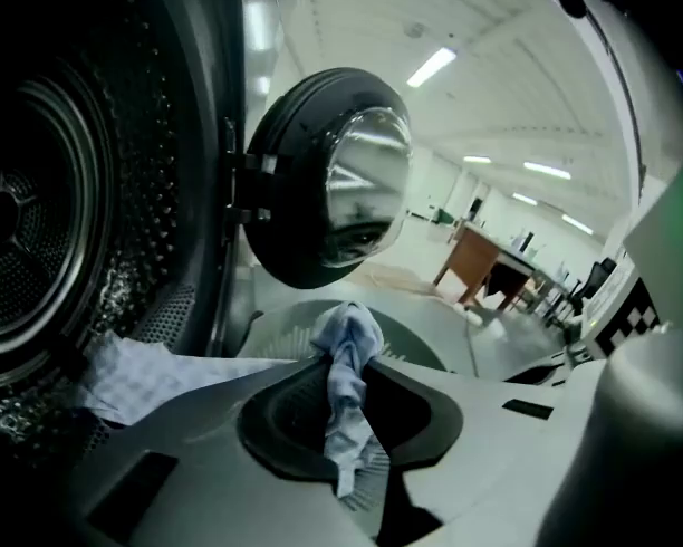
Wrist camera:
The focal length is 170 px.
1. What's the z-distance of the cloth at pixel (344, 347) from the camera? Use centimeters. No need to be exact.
~9 cm
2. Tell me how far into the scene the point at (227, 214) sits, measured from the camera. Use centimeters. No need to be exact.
~18 cm
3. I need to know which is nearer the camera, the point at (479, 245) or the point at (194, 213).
The point at (194, 213)
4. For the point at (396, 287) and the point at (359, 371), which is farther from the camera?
The point at (396, 287)
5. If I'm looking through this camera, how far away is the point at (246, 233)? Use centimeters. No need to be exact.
~22 cm
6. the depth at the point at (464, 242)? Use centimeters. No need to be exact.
~107 cm
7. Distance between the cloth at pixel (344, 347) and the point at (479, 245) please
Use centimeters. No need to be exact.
~126 cm
